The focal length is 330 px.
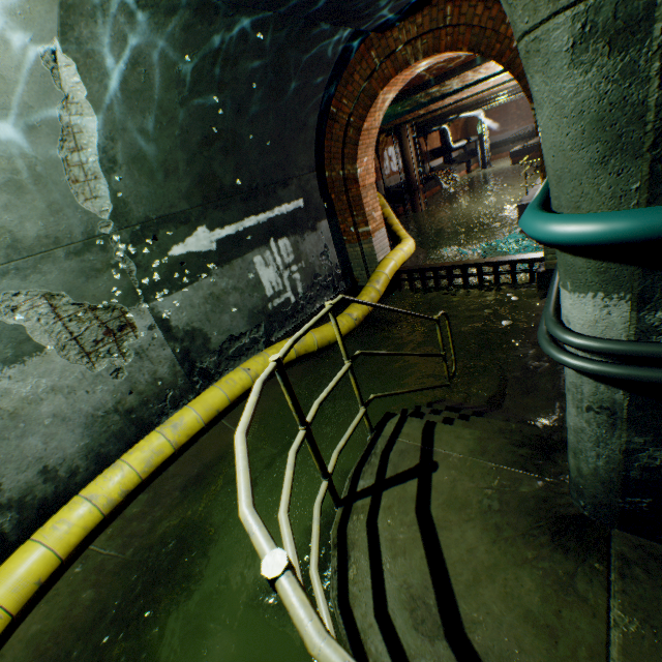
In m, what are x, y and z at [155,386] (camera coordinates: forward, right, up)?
(4.52, -2.40, -0.76)

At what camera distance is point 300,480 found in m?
3.95

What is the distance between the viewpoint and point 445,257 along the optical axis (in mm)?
9367

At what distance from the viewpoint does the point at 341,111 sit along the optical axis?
6.12m

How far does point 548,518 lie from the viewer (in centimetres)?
187

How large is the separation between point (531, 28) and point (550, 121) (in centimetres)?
27

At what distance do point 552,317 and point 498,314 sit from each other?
4574mm

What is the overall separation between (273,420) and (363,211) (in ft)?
15.5

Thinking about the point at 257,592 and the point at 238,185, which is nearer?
the point at 257,592

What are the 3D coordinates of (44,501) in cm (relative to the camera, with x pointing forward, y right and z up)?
(346, -299, -178)

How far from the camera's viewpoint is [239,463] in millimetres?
1188

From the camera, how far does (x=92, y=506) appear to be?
3480 millimetres

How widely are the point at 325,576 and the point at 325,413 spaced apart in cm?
224

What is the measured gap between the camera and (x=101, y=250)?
3.93m

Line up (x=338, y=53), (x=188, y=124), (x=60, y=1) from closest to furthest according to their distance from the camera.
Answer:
(x=60, y=1) < (x=188, y=124) < (x=338, y=53)

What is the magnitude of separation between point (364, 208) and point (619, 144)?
6412 mm

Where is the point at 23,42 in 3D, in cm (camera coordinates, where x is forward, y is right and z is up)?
(254, -236, 221)

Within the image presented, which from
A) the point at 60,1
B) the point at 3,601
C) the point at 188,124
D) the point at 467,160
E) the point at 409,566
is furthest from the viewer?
the point at 467,160

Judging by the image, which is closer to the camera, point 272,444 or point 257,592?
point 257,592

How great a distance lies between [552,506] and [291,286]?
531 cm

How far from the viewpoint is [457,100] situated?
57.6 feet

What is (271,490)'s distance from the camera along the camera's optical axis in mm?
3943
